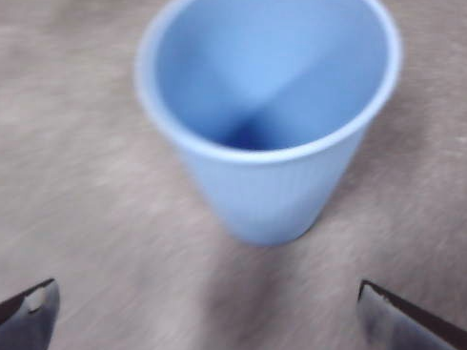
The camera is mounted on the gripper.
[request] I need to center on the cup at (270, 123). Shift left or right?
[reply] Right
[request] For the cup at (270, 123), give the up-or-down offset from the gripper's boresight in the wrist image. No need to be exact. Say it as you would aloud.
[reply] Up: thirty-four millimetres
